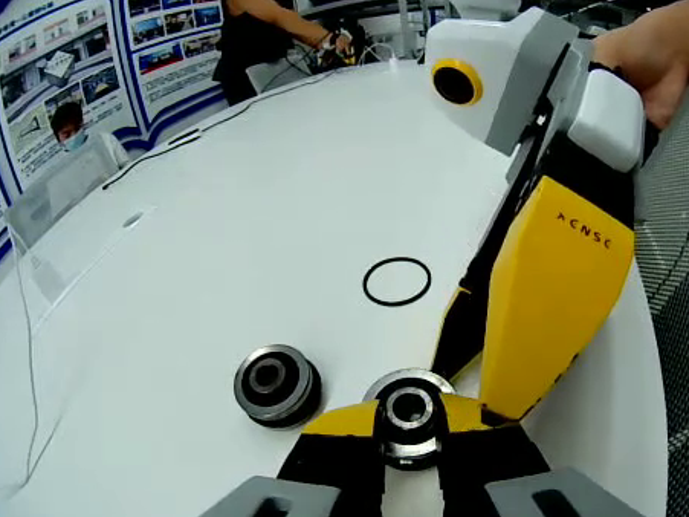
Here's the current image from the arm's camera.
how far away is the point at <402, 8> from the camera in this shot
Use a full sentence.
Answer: The point at <402, 8> sits 1.694 m from the camera.
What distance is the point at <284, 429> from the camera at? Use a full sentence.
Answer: From the lens, the point at <284, 429> is about 0.144 m away.
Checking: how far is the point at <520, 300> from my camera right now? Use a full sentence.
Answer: The distance from the camera to the point at <520, 300> is 0.068 m.
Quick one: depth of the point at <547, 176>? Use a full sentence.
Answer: The depth of the point at <547, 176> is 0.068 m.
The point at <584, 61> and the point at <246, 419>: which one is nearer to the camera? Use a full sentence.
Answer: In the comparison between the point at <584, 61> and the point at <246, 419>, the closer to the camera is the point at <584, 61>.
